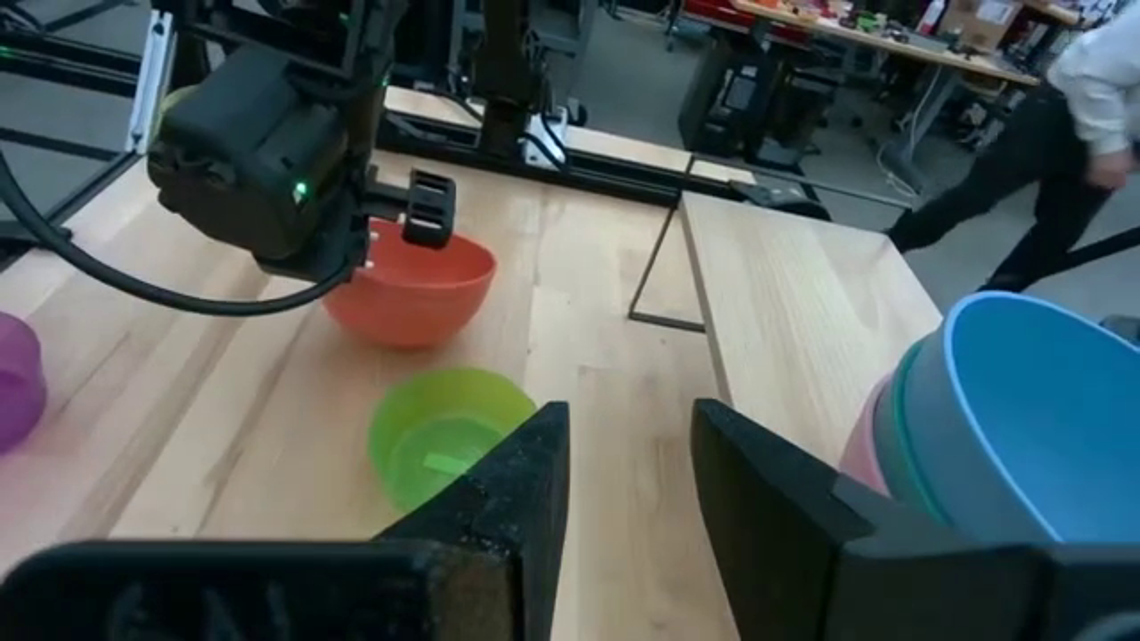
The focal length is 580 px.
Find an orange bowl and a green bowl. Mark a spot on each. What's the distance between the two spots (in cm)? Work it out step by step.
Orange bowl: pixel (405, 303), depth ≈ 41.8 cm
Green bowl: pixel (453, 410), depth ≈ 43.9 cm
Difference in the image plane ≈ 8.6 cm
Depth difference = 43.9 − 41.8 = 2.1 cm
Distance = √(difference in the image plane² + depth difference²) = √(8.6² + 2.1²) = 8.9 cm
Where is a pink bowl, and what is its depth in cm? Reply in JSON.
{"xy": [861, 451], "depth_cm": 22.4}
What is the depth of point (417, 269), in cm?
50.7
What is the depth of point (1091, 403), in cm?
24.5
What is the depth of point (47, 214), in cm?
50.4
